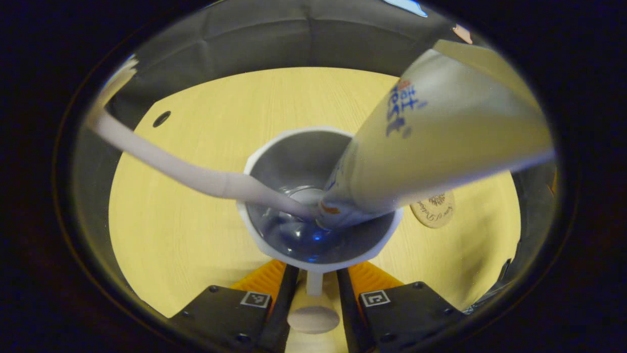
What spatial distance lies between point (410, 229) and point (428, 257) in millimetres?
62

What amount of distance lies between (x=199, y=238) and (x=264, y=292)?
145 mm

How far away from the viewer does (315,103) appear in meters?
0.249

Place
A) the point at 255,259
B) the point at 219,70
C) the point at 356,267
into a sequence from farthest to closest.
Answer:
the point at 219,70 → the point at 255,259 → the point at 356,267

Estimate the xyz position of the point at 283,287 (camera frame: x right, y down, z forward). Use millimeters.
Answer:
(-17, 71, 70)

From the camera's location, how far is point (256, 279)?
0.242ft

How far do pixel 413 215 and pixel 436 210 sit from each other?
41 mm

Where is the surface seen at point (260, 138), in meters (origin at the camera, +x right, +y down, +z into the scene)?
(-0.074, -0.060, 0.211)

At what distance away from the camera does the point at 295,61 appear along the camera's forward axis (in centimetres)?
39.0

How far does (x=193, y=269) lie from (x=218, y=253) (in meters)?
0.057

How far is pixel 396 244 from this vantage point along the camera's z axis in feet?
0.515

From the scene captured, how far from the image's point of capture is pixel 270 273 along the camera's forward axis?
0.274 feet

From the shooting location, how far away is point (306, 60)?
38.9 centimetres

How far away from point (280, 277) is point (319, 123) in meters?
0.221

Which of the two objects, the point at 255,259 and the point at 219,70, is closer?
the point at 255,259

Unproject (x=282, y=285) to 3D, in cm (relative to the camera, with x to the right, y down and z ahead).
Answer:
(-1.8, 7.1, 7.1)

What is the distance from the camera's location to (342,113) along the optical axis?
0.797 ft

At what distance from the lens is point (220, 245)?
14.8cm

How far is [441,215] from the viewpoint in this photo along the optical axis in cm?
16.6

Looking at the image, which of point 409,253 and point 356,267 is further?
point 409,253

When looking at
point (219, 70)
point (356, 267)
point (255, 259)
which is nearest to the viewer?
point (356, 267)

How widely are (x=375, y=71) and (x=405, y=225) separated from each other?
0.565 m

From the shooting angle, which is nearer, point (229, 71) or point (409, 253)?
point (409, 253)
